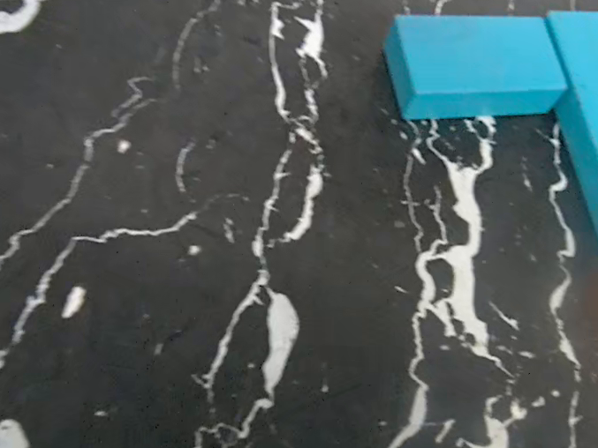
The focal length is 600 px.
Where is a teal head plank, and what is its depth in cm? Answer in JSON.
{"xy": [470, 64], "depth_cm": 20.1}
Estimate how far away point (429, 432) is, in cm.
17.0
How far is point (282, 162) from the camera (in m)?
0.186
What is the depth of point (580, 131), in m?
0.210
